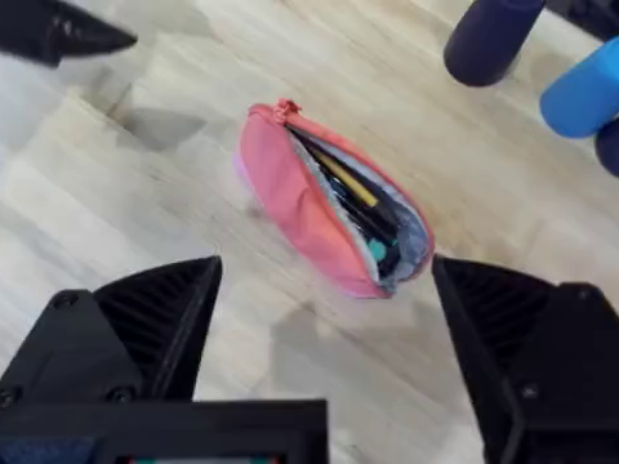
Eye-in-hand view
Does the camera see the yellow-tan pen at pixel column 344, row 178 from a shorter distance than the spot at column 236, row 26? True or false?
true

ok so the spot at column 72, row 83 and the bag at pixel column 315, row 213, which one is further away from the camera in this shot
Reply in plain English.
Of the spot at column 72, row 83 and the bag at pixel column 315, row 213, the camera is farther from the spot at column 72, row 83.

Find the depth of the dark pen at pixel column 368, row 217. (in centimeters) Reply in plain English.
The camera sees the dark pen at pixel column 368, row 217 at a depth of 46.9 cm.

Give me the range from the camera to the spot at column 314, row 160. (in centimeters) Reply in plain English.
The spot at column 314, row 160 appears at a camera distance of 43.3 cm.

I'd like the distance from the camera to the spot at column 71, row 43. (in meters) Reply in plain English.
From the lens, the spot at column 71, row 43 is about 0.328 m away.

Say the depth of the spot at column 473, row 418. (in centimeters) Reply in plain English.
The range from the camera to the spot at column 473, row 418 is 46.3 cm.

